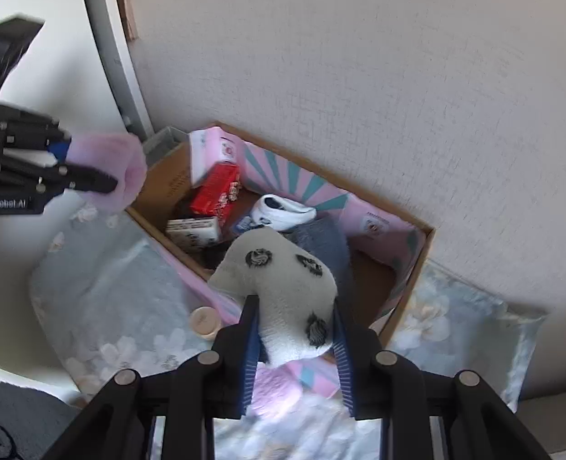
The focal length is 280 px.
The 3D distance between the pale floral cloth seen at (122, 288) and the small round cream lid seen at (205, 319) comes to 0.15 metres.
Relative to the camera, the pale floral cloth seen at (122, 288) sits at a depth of 0.33 metres.
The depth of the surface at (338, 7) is 0.17 metres.
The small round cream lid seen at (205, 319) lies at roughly 0.27 metres from the camera.
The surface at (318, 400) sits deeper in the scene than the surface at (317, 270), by 0.13 metres.
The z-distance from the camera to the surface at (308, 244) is 0.30 metres.
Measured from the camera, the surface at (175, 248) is 0.25 metres away.
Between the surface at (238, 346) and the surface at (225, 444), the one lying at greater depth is the surface at (225, 444).
